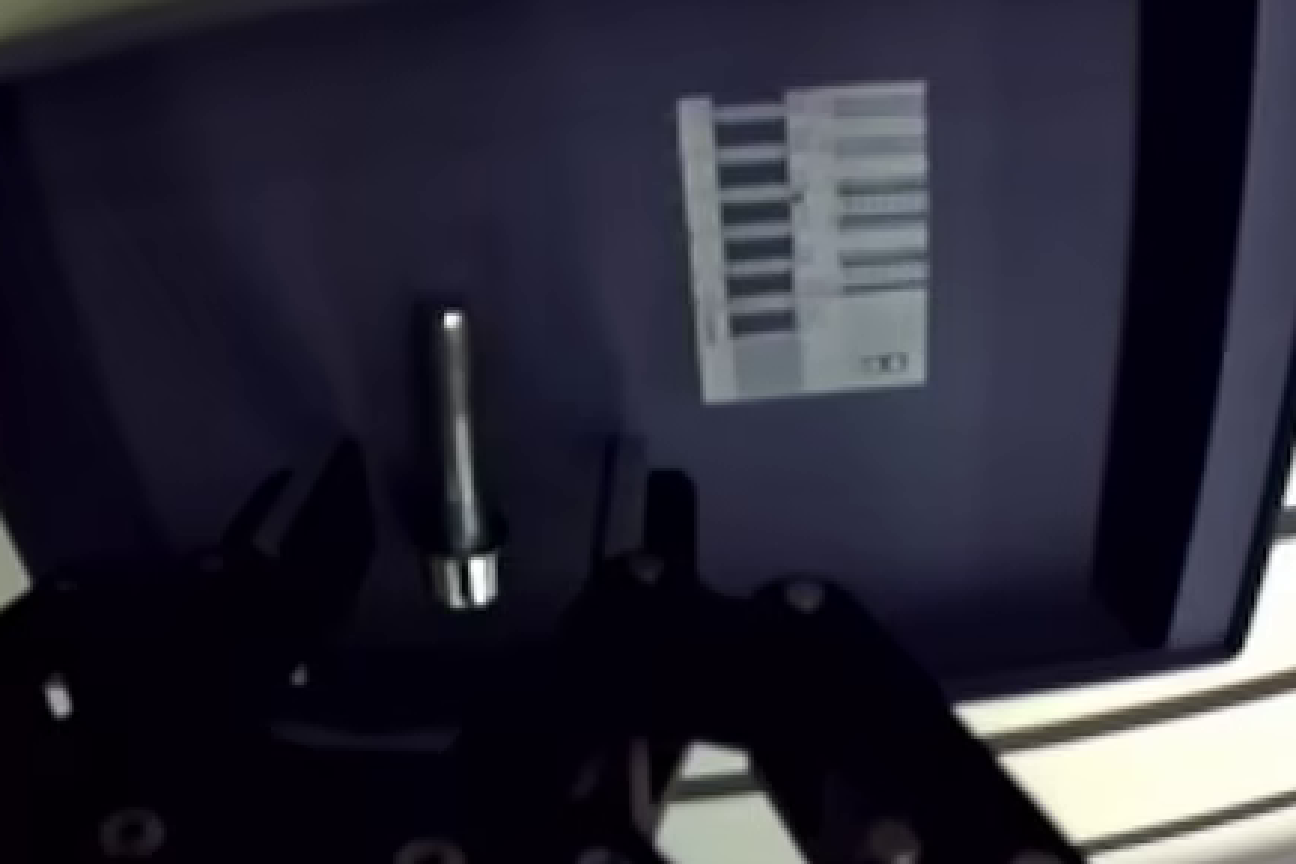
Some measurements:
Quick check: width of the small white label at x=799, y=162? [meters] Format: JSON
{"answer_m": 0.036}
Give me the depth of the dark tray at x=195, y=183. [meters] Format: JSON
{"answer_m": 0.162}
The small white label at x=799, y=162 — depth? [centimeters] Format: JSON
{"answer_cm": 16.3}
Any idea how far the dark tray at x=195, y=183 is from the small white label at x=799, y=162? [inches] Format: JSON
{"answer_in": 3.6}
